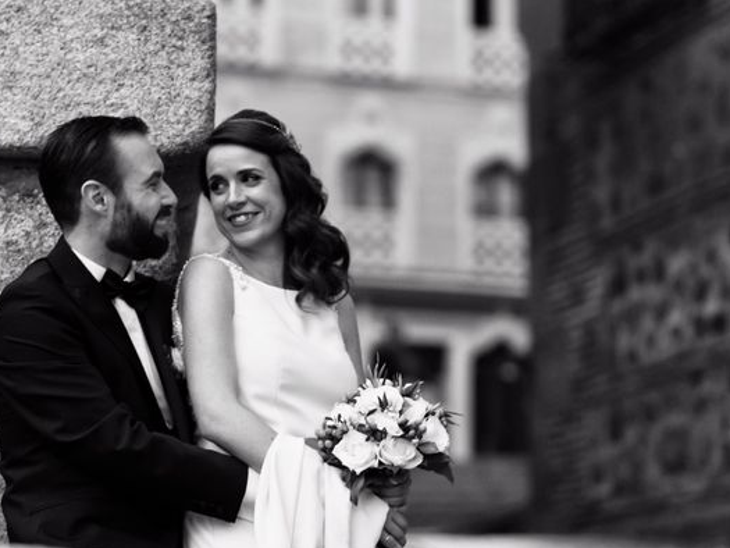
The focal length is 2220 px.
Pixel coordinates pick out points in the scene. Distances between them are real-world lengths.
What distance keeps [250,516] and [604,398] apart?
1222 centimetres

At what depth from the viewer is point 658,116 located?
16.2 m

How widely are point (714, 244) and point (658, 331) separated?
1.01 meters

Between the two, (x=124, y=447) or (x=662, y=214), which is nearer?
(x=124, y=447)

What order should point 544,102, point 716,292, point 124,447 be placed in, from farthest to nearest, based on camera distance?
point 544,102
point 716,292
point 124,447

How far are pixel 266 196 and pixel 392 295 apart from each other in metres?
36.0

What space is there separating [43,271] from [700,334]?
11.0 metres

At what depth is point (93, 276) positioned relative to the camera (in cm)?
487

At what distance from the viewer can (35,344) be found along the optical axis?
4.65m

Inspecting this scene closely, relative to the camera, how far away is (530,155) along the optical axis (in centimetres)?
1890

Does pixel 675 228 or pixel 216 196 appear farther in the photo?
pixel 675 228

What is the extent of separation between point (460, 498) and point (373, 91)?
49.6 ft

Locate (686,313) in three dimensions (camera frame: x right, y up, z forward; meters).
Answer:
(2.26, -0.28, 15.61)

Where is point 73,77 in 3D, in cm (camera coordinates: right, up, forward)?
(-75, 50, 567)

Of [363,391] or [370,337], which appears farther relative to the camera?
[370,337]

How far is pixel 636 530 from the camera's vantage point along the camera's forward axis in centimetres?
1592

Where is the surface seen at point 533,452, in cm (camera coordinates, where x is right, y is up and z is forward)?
(140, -149, 1848)

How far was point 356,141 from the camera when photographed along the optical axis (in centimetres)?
4208

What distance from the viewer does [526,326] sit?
42316 millimetres

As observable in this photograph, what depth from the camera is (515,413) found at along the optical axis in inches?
1635

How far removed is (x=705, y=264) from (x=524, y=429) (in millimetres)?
25531

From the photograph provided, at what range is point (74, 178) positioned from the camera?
489 cm

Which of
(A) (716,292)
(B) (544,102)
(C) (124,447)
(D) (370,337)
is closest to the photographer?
(C) (124,447)
